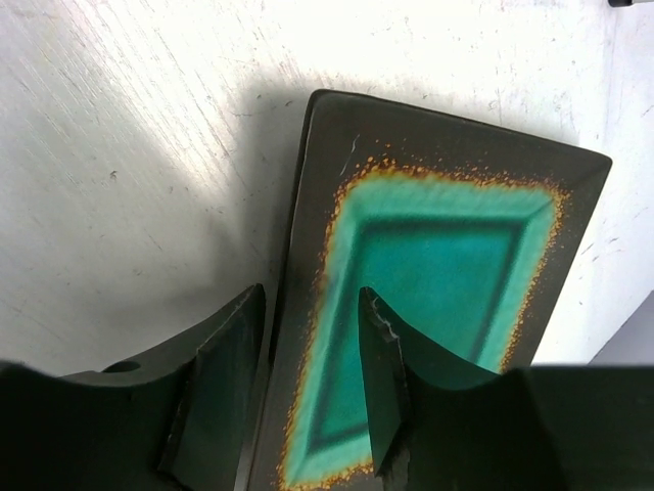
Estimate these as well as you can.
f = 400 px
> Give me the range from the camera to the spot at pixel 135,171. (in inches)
I'd estimate 5 in.
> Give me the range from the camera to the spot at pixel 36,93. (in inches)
I'd estimate 4 in.
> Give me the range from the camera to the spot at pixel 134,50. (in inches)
I'd estimate 4 in.
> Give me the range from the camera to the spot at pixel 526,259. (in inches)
I'd estimate 9 in.
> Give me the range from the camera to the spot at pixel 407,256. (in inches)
I'd estimate 7 in.
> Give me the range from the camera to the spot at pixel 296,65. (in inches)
I'd estimate 5 in.
